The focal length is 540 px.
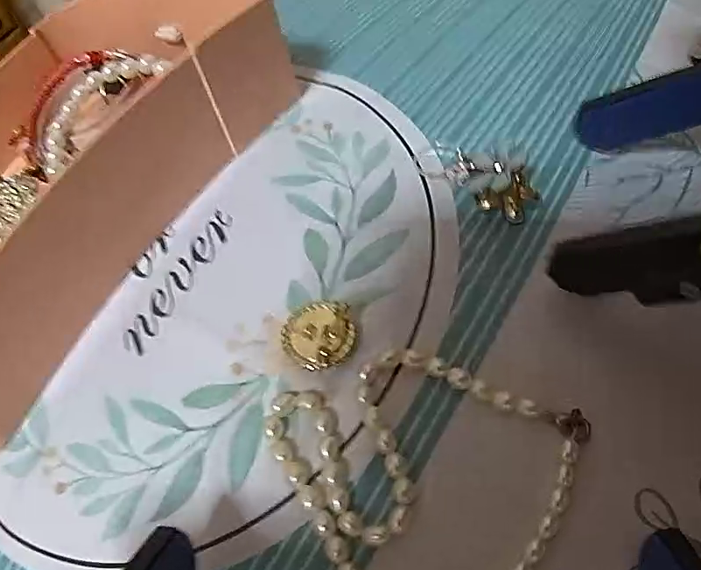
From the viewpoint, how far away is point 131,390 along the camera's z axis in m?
0.145

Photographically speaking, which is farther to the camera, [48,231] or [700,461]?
[48,231]

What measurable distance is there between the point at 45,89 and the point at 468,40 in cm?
17.8

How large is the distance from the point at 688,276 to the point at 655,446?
0.044 m

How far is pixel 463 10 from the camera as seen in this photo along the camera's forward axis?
0.224m

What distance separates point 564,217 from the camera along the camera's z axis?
0.151 meters

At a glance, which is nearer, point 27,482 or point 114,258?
point 27,482

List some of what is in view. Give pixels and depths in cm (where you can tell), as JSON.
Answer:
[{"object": "pink jewelry box", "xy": [81, 244], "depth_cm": 14.8}, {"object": "pearl necklace", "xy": [379, 534]}, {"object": "gold round brooch", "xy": [318, 336], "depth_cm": 13.8}, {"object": "flower brooch", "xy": [496, 182], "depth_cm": 16.1}]

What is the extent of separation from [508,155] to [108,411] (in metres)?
0.146

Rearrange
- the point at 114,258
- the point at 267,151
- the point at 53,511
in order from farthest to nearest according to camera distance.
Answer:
the point at 267,151, the point at 114,258, the point at 53,511

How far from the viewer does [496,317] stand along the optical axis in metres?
0.137

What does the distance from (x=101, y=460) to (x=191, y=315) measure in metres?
0.049

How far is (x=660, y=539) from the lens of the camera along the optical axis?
0.288 ft

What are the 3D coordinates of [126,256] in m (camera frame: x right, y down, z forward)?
(-0.073, -0.011, 0.166)

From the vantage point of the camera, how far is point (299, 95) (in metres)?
0.199

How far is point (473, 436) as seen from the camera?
121mm

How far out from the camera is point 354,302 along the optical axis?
0.147 m

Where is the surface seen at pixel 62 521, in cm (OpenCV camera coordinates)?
(-8.5, 6.2, 12.7)
